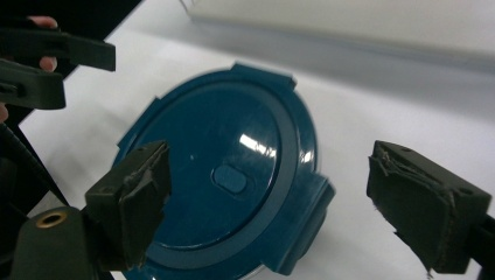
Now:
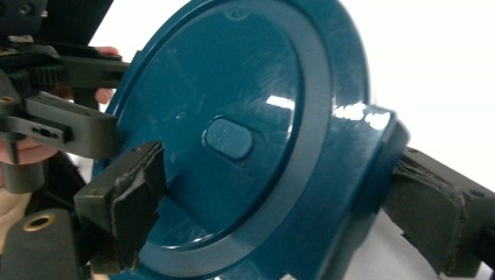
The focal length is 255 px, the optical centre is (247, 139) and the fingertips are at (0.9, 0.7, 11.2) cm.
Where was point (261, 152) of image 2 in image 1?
[252, 190]
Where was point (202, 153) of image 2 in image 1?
[208, 184]
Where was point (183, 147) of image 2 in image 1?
[195, 179]
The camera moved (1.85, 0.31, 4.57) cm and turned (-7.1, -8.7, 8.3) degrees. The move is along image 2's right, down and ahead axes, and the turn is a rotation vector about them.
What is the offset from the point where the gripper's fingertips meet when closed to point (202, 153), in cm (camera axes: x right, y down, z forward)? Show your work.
Same point in image 1: (208, 184)
Lens distortion: small
Corrected for the turn = (208, 184) rotated by (7.1, 8.7, -8.3) degrees = (252, 154)
Disparity in x = 252 - 202 = 50 px
Pixels from centre = 252 - 247 = 5 px
Depth = (focal length · move right - pixels from centre · move ahead) / disparity = (255 · 1.85 - 5 · 4.57) / 50 = (471.75 - 22.85) / 50 = 448.9 / 50 = 9.0 cm
Right of the camera = (x - centre x) · depth / focal length = (202 - 247) · 9.0 / 255 = -1.6 cm
Down from the camera = (y - centre y) · depth / focal length = (153 - 139) · 9.0 / 255 = 0.5 cm
Offset = (right, down, depth) - fingertips = (-1.6, 0.5, 9.0) - (0.9, 0.7, 11.2) = (-2.5, -0.2, -2.2) cm
Would closing now pinch that exact spot? maybe
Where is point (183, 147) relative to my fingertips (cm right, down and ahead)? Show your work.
Same point in image 1: (195, 179)
Lens distortion: small
Corrected for the turn = (195, 179) rotated by (7.1, 8.7, -8.3) degrees = (239, 151)
Disparity in x = 239 - 183 = 56 px
Pixels from centre = 239 - 247 = -8 px
Depth = (focal length · move right - pixels from centre · move ahead) / disparity = (255 · 1.85 - (-8) · 4.57) / 56 = (471.75 - (-36.56)) / 56 = 508.31 / 56 = 9.1 cm
Right of the camera = (x - centre x) · depth / focal length = (183 - 247) · 9.1 / 255 = -2.3 cm
Down from the camera = (y - centre y) · depth / focal length = (147 - 139) · 9.1 / 255 = 0.3 cm
Offset = (right, down, depth) - fingertips = (-2.3, 0.3, 9.1) - (0.9, 0.7, 11.2) = (-3.2, -0.4, -2.1) cm
Would closing now pinch that exact spot? maybe
